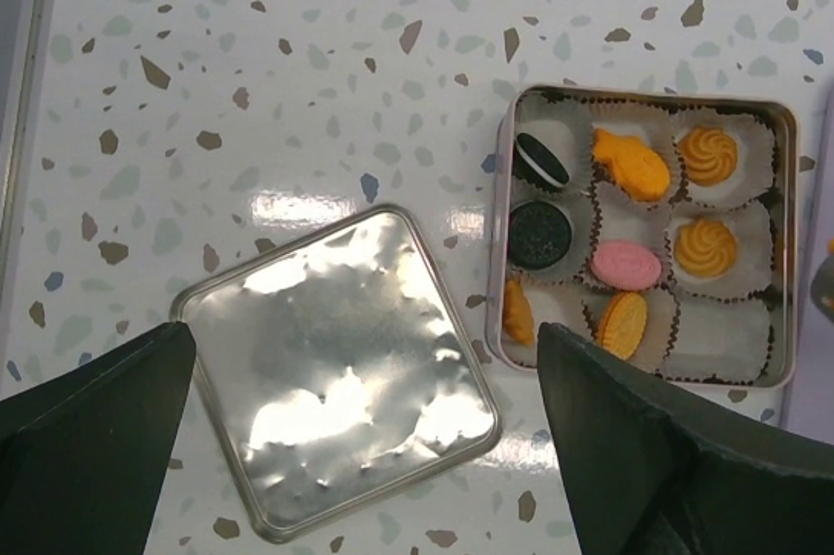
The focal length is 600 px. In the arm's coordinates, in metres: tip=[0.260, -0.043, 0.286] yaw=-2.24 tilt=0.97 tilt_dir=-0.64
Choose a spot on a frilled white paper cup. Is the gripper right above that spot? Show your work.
Frilled white paper cup: at (719, 346)
Spot straight below the gripper: (397, 319)
Gap right in the image ~ 0.219 m
Gap up in the image ~ -0.018 m
Image right, in the arm's axes = (cos(yaw), sin(yaw)) = (cos(-2.24), sin(-2.24)) = (-0.620, -0.784)
Image up, in the arm's axes = (-sin(yaw), cos(yaw)) = (0.784, -0.620)
Move = gap right * image right + gap up * image up = 0.219 * (-0.620, -0.784) + (-0.018) * (0.784, -0.620) = (-0.150, -0.161) m
Target = tip + move = (0.260, -0.043) + (-0.150, -0.161) = (0.110, -0.204) m
Length of the move = sqrt((-0.150)**2 + (-0.161)**2) = 0.220 m
Lined up (within 0.02 m)? 0.220 >= 0.02, so no
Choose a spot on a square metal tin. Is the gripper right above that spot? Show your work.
Square metal tin: at (340, 379)
Spot straight below the gripper: (397, 319)
Gap right in the image ~ -0.040 m
Gap up in the image ~ -0.042 m
Image right, in the arm's axes = (cos(yaw), sin(yaw)) = (cos(-2.24), sin(-2.24)) = (-0.620, -0.784)
Image up, in the arm's axes = (-sin(yaw), cos(yaw)) = (0.784, -0.620)
Move = gap right * image right + gap up * image up = -0.040 * (-0.620, -0.784) + (-0.042) * (0.784, -0.620) = (-0.008, 0.057) m
Target = tip + move = (0.260, -0.043) + (-0.008, 0.057) = (0.252, 0.014) m
Length of the move = sqrt((-0.008)**2 + 0.057**2) = 0.058 m
Lined up (within 0.02 m)? 0.058 >= 0.02, so no
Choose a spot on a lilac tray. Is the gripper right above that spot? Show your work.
Lilac tray: at (830, 407)
Spot straight below the gripper: (397, 319)
Gap right in the image ~ 0.295 m
Gap up in the image ~ -0.061 m
Image right, in the arm's axes = (cos(yaw), sin(yaw)) = (cos(-2.24), sin(-2.24)) = (-0.620, -0.784)
Image up, in the arm's axes = (-sin(yaw), cos(yaw)) = (0.784, -0.620)
Move = gap right * image right + gap up * image up = 0.295 * (-0.620, -0.784) + (-0.061) * (0.784, -0.620) = (-0.231, -0.193) m
Target = tip + move = (0.260, -0.043) + (-0.231, -0.193) = (0.029, -0.236) m
Length of the move = sqrt((-0.231)**2 + (-0.193)**2) = 0.301 m
Lined up (within 0.02 m)? 0.301 >= 0.02, so no
